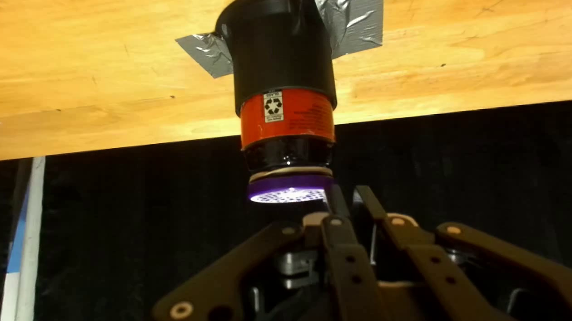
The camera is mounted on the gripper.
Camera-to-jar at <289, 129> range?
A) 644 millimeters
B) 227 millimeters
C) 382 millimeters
B
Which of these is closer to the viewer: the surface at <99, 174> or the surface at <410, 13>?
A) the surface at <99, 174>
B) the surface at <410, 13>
B
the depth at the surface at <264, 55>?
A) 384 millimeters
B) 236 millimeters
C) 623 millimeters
B
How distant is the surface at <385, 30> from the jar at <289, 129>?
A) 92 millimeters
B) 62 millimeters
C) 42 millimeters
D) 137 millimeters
D
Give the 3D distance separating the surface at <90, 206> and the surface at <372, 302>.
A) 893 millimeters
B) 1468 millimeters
A
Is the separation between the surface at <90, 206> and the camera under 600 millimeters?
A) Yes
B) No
B
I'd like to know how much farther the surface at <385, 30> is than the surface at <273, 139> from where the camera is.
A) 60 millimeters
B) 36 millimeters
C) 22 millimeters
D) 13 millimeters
A
